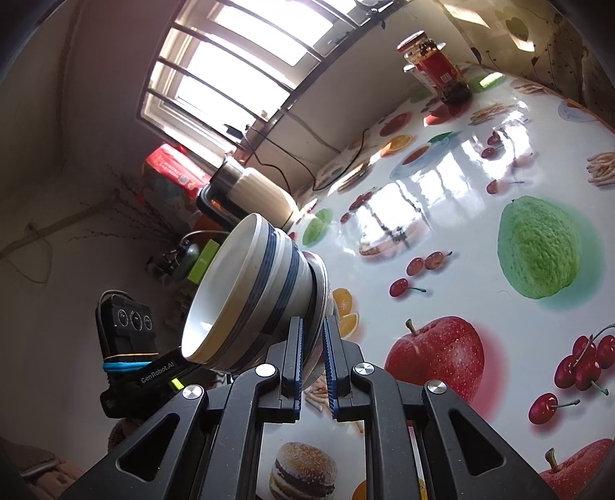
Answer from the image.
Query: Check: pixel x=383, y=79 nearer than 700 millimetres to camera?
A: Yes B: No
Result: A
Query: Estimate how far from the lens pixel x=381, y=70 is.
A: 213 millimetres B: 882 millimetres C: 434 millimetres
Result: C
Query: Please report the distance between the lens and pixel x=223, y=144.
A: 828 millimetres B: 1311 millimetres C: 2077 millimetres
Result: A
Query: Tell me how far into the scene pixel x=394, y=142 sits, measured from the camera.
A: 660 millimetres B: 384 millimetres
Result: B
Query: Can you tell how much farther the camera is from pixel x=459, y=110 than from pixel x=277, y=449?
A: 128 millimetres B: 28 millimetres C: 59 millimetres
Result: C
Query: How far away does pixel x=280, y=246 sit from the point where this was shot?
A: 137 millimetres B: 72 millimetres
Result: A
